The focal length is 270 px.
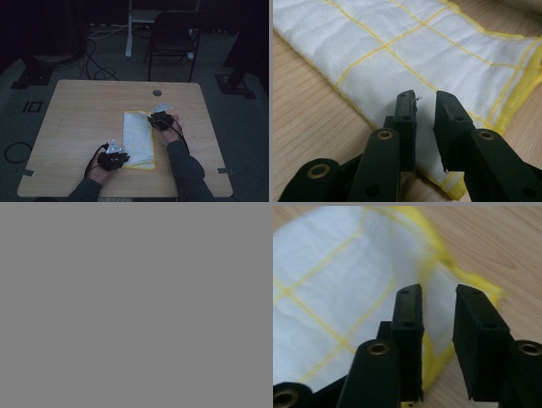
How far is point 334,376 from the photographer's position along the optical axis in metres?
0.138

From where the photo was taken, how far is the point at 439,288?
14.9 cm

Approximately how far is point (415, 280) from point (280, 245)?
3.44 inches

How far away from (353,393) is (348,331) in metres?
0.092

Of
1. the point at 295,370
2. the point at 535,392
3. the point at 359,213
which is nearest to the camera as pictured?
the point at 535,392

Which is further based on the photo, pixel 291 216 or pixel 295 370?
pixel 291 216

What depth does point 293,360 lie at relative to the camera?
5.35 inches

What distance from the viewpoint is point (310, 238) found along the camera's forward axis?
0.556 feet

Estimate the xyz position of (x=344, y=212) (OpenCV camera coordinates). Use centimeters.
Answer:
(-4.3, -6.5, 18.1)

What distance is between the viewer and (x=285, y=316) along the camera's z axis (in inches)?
5.73

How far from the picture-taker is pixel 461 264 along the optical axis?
18.7 cm

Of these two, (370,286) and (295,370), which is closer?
(295,370)

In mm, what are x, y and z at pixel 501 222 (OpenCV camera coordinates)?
(76, -68, 211)

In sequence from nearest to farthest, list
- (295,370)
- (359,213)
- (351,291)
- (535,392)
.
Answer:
(535,392)
(295,370)
(351,291)
(359,213)

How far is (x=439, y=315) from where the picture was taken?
0.145 m

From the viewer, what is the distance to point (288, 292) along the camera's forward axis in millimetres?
152

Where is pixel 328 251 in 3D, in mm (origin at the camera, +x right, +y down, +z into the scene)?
(-49, -35, 166)

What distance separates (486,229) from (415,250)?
0.256ft

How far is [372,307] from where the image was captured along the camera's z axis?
0.511 ft

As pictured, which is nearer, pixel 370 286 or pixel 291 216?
pixel 370 286

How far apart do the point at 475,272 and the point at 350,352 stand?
0.100 m

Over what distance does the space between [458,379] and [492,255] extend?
0.319ft

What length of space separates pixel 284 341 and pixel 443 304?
86 millimetres
